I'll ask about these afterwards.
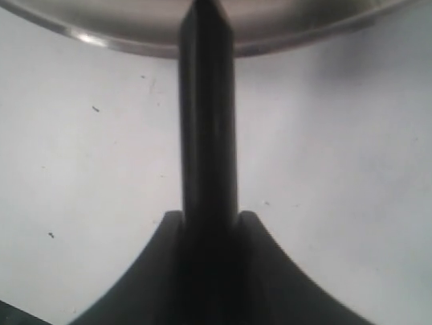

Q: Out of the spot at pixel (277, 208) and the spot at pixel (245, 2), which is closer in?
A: spot at pixel (245, 2)
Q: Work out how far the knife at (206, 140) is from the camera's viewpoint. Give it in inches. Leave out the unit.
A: 3.9
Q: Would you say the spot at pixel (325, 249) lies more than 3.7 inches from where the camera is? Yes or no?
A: Yes
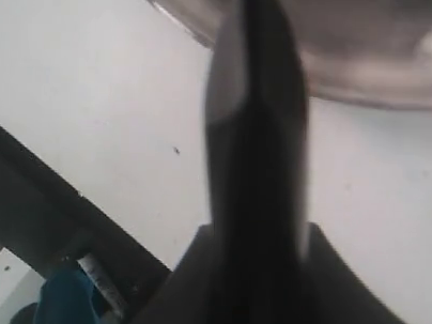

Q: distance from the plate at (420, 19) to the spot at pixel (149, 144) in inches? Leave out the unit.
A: 5.4
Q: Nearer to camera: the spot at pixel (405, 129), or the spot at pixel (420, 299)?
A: spot at pixel (405, 129)
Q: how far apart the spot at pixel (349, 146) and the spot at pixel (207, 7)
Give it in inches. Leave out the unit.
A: 3.0
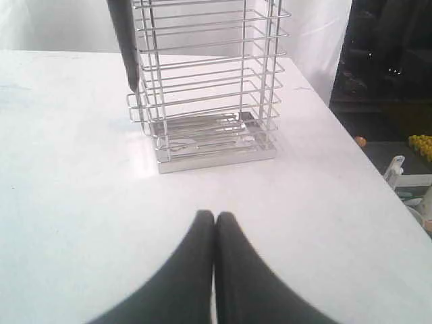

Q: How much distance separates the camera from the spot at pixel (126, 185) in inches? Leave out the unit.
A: 14.1
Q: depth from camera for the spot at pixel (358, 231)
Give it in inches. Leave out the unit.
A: 12.1
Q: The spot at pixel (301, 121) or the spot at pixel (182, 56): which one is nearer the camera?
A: spot at pixel (301, 121)
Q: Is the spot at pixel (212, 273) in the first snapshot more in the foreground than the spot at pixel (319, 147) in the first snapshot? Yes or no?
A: Yes
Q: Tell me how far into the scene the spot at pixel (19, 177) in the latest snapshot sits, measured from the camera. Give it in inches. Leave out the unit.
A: 14.4
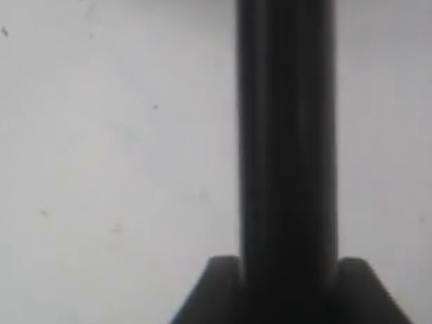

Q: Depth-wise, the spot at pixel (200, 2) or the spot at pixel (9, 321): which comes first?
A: spot at pixel (200, 2)
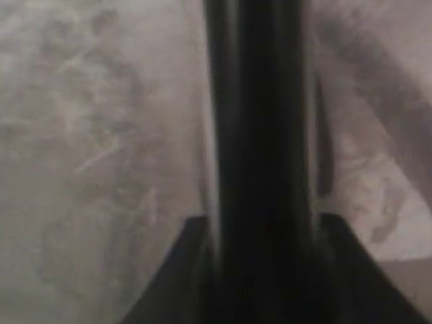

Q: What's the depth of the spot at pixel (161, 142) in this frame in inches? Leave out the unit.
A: 4.7
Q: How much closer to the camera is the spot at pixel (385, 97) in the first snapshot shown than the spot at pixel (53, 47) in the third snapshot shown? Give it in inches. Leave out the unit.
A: 26.0
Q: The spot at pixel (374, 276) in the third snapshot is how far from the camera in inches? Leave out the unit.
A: 10.6
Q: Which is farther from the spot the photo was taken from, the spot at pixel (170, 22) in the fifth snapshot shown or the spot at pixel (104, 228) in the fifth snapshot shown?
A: spot at pixel (104, 228) in the fifth snapshot shown
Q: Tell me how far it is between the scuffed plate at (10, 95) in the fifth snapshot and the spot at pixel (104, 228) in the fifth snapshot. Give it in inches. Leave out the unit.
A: 1.2
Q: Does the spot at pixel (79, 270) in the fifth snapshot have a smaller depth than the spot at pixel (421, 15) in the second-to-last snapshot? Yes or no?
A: Yes
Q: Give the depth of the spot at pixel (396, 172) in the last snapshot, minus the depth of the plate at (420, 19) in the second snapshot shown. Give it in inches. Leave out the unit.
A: -1.7
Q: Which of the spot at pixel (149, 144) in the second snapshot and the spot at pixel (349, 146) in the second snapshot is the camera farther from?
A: spot at pixel (149, 144) in the second snapshot
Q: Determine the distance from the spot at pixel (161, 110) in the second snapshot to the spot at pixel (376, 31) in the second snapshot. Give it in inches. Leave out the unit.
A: 4.1
